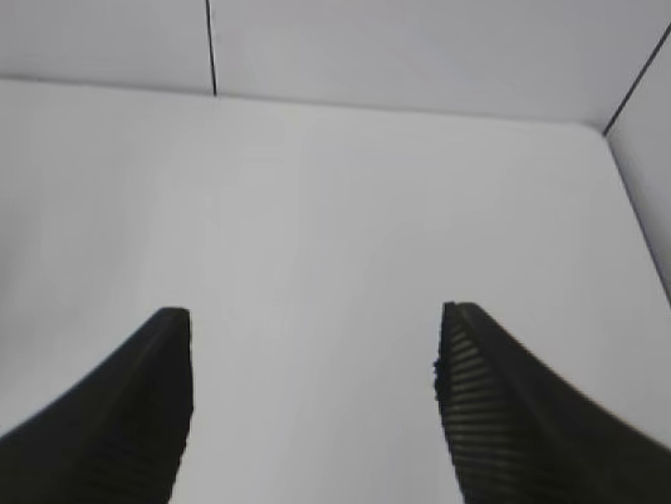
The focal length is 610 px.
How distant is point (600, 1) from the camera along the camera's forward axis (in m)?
0.499

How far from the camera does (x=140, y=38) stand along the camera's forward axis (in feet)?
1.765

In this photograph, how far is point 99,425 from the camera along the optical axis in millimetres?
79

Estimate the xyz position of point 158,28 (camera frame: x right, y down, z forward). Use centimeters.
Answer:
(-15.4, -19.5, 52.9)

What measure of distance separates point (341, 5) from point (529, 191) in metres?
0.227

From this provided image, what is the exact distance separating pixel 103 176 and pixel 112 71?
124 millimetres

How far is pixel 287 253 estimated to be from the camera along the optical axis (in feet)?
1.577

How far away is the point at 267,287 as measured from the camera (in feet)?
1.516

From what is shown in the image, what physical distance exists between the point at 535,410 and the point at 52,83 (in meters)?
0.592

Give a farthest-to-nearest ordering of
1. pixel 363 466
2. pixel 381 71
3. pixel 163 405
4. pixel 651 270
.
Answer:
pixel 381 71, pixel 651 270, pixel 363 466, pixel 163 405

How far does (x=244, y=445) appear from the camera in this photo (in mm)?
396

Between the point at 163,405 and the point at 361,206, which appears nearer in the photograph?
the point at 163,405

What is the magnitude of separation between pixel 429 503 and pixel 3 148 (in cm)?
43.4

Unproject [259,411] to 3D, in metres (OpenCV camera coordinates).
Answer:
(-0.050, 0.104, 0.408)

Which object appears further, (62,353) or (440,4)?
(440,4)

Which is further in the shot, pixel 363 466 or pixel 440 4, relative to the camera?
pixel 440 4

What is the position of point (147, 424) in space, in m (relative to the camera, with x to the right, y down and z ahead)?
(-0.028, 0.026, 0.094)

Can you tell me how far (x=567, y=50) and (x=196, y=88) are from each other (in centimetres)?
34.1

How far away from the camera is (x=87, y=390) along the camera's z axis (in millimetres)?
88

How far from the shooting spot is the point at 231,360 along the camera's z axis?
0.427 m

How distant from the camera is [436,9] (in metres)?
0.507

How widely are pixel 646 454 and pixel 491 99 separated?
0.556 meters

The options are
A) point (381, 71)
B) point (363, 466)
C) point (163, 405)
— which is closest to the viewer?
point (163, 405)
